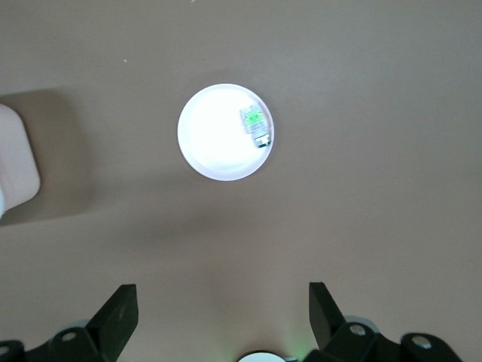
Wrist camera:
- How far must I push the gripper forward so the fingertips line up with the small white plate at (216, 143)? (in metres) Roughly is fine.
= 0.43
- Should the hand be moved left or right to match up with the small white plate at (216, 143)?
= left
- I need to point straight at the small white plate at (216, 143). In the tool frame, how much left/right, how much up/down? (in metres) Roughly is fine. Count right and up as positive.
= (-0.04, 0.09)
